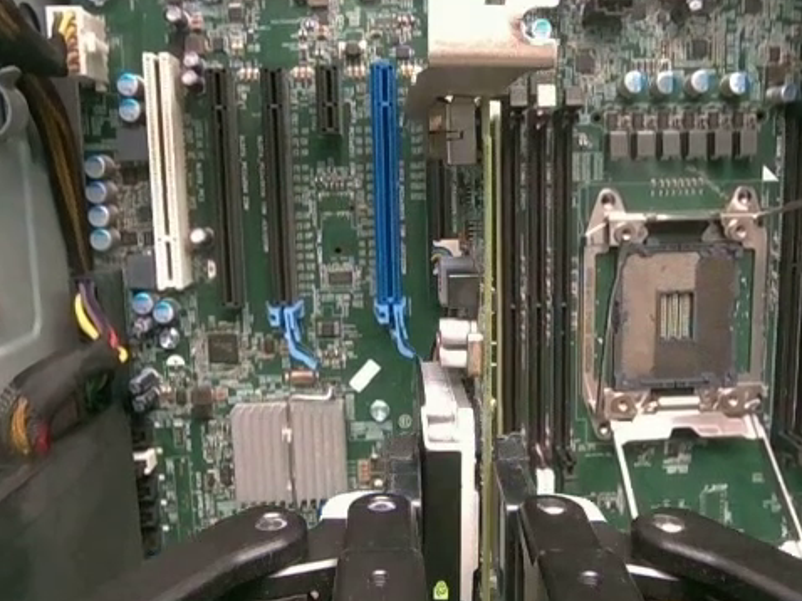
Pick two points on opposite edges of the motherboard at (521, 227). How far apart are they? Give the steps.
True span ≈ 27.1 cm
Endpoints: (93, 213), (781, 237)
Span in pixels = √((781 - 93)² + (237 - 213)²) = 688 px
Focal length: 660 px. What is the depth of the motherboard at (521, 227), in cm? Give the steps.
Depth = focal length · true span / span in pixels = 660 · 27.1 / 688 = 26.0 cm
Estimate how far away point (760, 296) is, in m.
0.269
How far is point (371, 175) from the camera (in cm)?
25.6
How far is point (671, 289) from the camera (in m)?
0.266
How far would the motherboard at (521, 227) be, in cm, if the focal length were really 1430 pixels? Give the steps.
Depth = focal length · true span / span in pixels = 1430 · 27.1 / 688 = 56.3 cm
